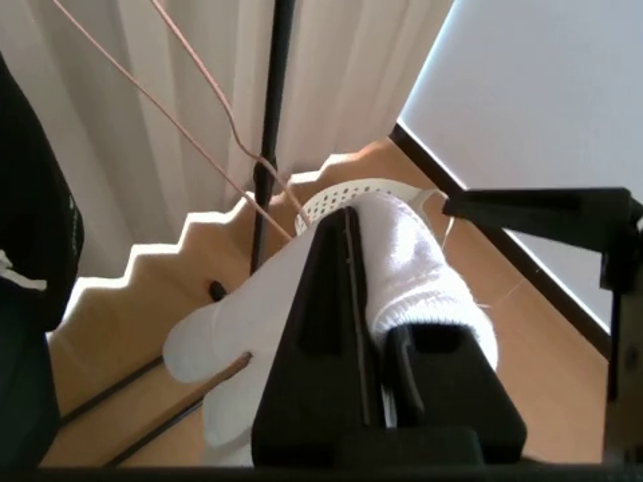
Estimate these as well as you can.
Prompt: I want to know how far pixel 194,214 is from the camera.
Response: 1.407 m

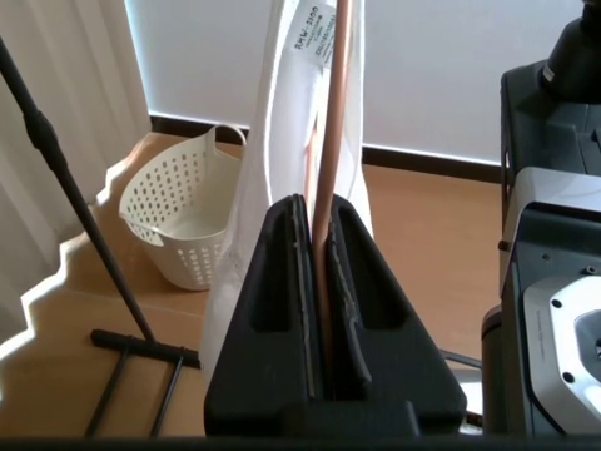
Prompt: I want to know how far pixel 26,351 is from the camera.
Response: 1.150 m

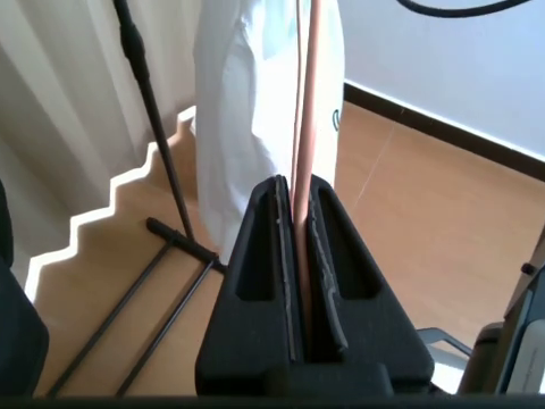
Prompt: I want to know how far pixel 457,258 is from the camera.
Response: 1.274 m

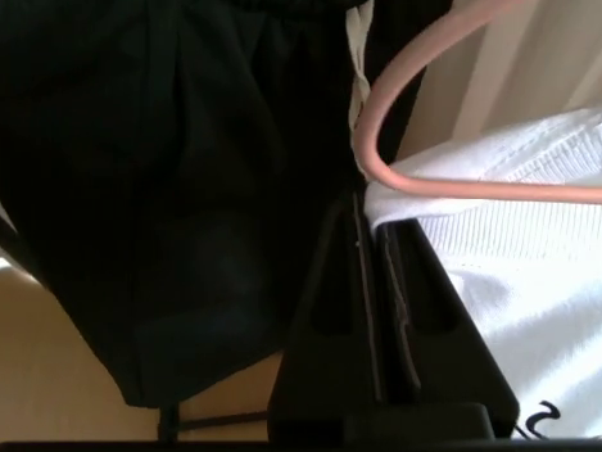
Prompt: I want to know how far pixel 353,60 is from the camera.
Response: 0.323 m

